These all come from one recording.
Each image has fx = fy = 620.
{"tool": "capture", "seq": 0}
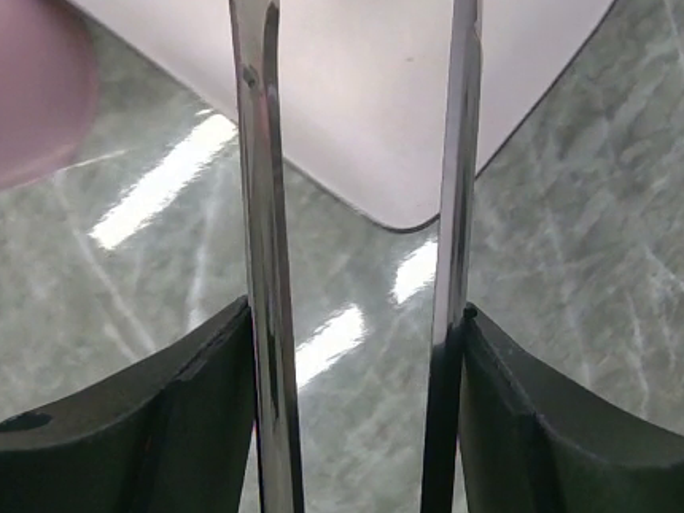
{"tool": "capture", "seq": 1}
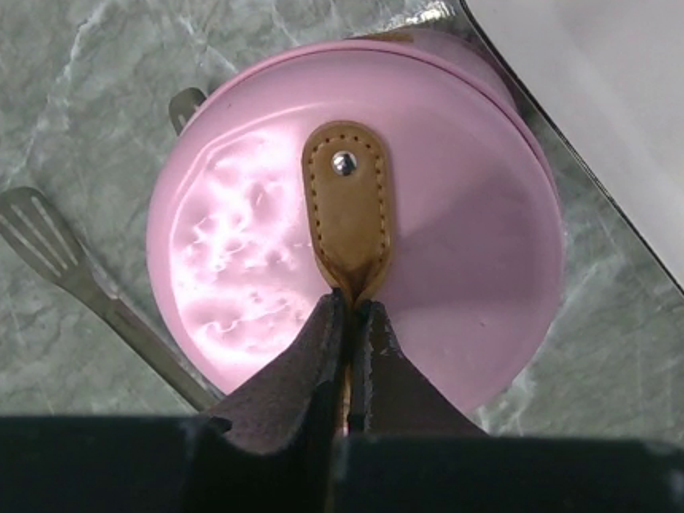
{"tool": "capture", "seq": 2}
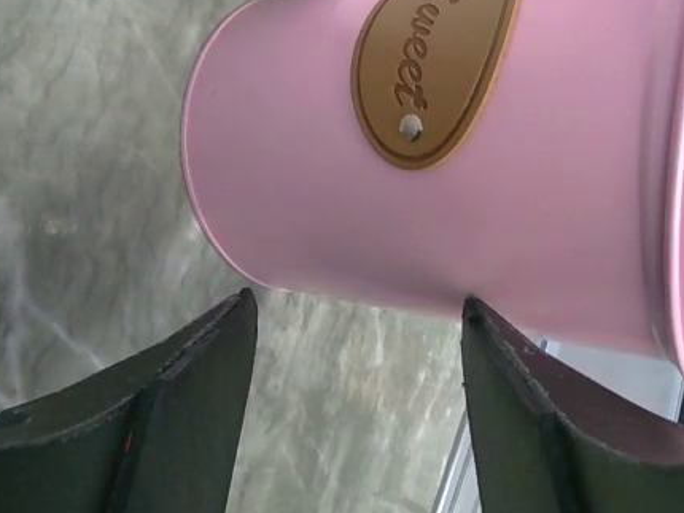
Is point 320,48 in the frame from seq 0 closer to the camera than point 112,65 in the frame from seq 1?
yes
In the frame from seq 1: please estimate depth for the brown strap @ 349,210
14.6 cm
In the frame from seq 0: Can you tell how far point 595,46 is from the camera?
26.6 cm
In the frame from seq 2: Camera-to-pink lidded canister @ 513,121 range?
11.8 cm
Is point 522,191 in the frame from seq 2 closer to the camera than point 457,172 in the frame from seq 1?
yes
